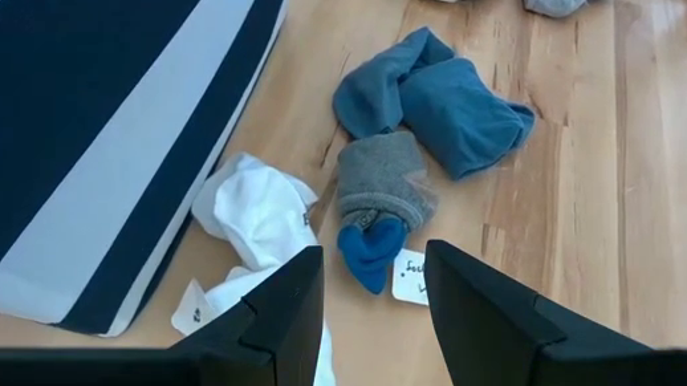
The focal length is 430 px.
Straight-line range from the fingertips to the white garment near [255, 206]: 19.4 centimeters.
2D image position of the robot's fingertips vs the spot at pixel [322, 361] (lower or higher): Higher.
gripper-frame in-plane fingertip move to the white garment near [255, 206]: Left 6.5 centimeters, down 5.4 centimeters.
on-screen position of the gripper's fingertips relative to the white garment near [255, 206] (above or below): Below.
